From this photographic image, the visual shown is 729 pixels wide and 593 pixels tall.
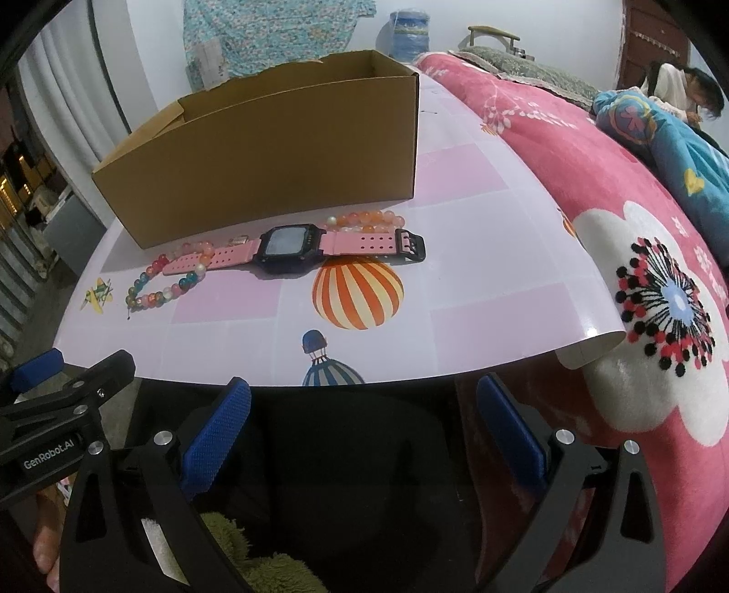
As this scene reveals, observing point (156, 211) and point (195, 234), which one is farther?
point (195, 234)

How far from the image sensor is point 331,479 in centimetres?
12.9

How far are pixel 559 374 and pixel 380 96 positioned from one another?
276mm

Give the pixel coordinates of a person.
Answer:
(684, 87)

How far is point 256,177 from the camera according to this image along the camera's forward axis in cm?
19.9

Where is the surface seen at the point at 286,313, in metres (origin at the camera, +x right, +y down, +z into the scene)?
(-0.050, 0.008, 0.182)

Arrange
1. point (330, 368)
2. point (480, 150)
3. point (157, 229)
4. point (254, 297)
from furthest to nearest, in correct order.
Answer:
point (480, 150) → point (157, 229) → point (254, 297) → point (330, 368)

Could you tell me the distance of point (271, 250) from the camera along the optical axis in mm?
194

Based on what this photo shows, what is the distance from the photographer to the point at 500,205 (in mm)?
202

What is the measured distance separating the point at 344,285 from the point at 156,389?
16.4 cm

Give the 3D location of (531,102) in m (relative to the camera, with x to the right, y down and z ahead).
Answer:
(0.311, -0.363, 0.345)

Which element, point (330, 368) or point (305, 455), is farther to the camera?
point (330, 368)

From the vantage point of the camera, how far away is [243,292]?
19.5 cm

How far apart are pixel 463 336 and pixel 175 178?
0.823 feet

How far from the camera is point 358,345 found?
0.544 ft

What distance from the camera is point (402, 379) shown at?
15.2 centimetres

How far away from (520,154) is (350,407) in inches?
12.82

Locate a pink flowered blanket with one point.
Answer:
(661, 274)

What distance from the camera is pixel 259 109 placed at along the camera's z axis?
14.9 cm
